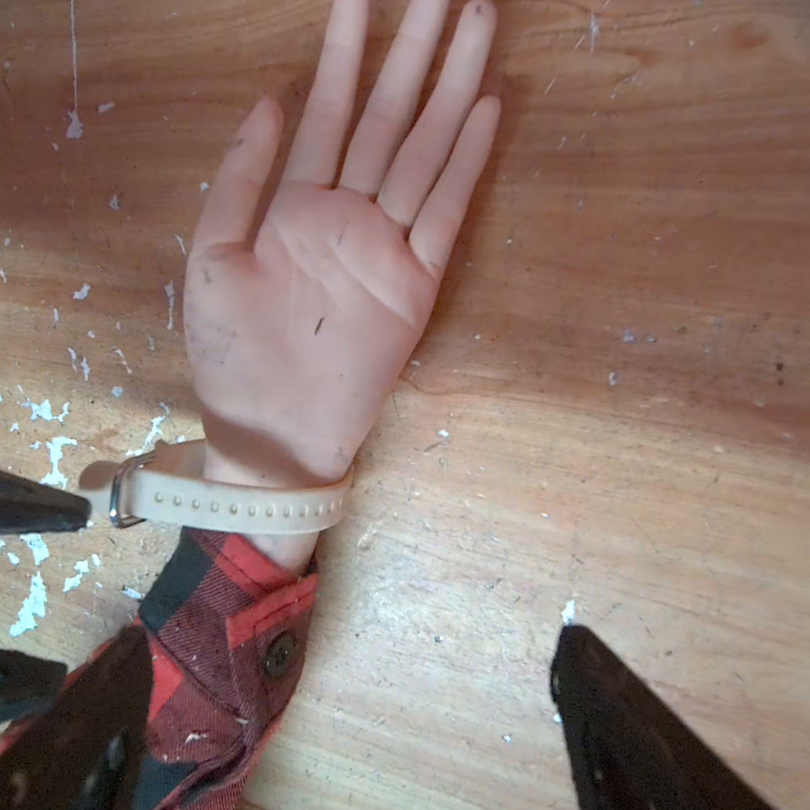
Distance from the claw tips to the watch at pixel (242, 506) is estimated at 8.1 centimeters.
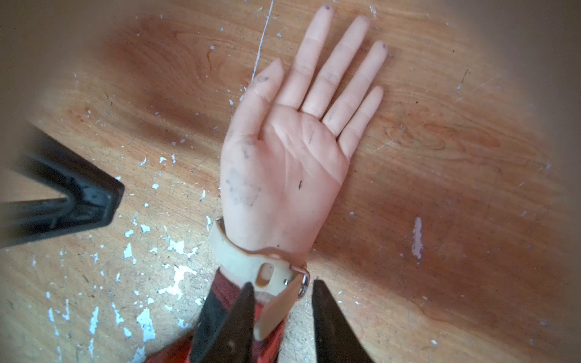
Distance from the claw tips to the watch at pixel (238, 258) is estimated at 3.9 centimeters.
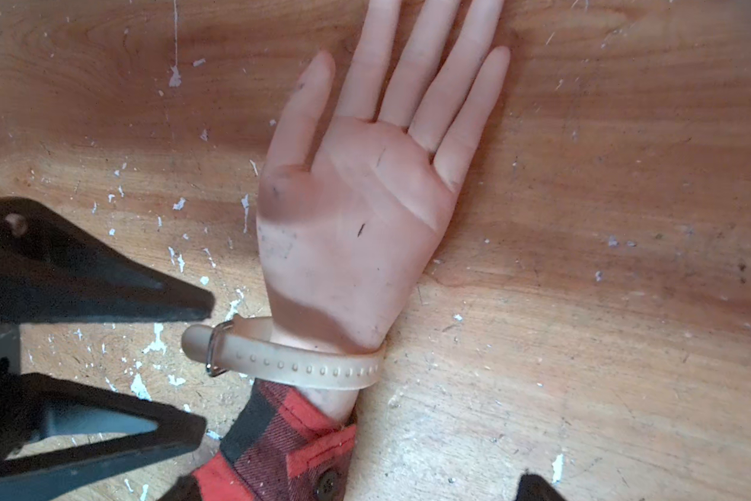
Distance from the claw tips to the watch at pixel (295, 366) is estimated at 7.6 centimeters.
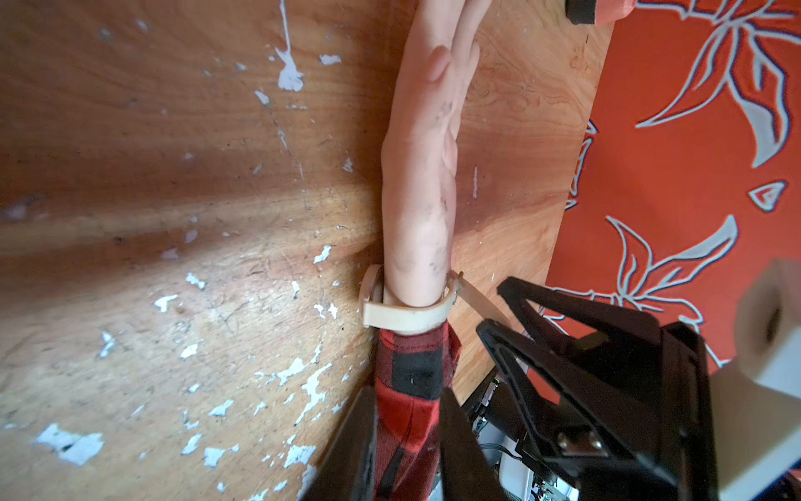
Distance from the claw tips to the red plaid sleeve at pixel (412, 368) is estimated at 8.2 centimeters.
